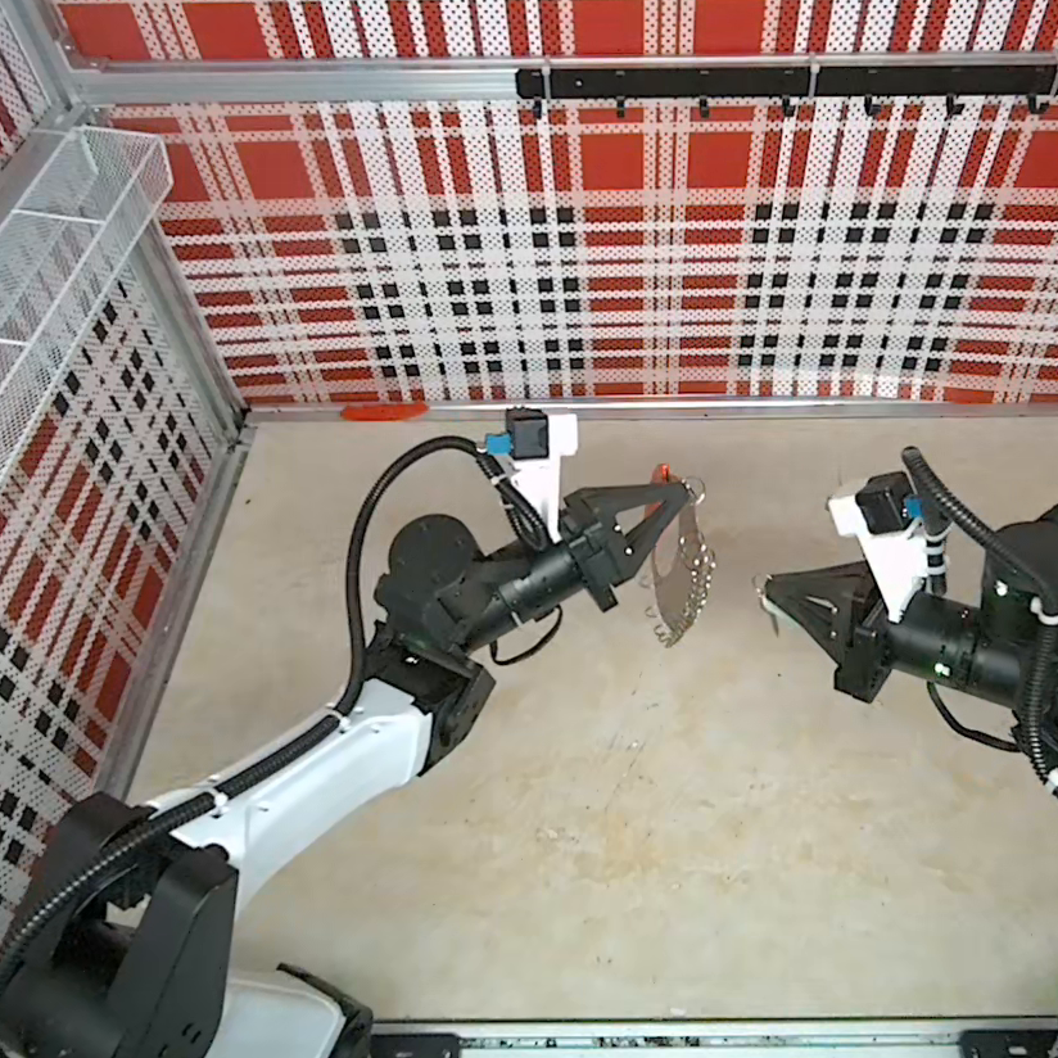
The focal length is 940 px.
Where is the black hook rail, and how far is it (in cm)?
(618, 85), 90.9 cm
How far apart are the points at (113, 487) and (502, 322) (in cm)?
48.6
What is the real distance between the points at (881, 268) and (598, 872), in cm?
76.2
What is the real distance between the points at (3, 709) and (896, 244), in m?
1.041
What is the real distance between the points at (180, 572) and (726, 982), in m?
0.788
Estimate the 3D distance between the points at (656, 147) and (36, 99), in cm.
61.0
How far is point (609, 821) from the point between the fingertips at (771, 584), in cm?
33.2
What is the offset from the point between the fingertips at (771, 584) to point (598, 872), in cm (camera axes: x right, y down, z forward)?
-13.5, 27.7, 16.0
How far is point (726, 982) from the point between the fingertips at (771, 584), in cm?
36.9
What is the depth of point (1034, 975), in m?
0.810
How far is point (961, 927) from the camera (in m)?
0.828
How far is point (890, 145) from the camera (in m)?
1.011
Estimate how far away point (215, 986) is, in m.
0.459
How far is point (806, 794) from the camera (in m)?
0.906
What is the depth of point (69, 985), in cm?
43.5
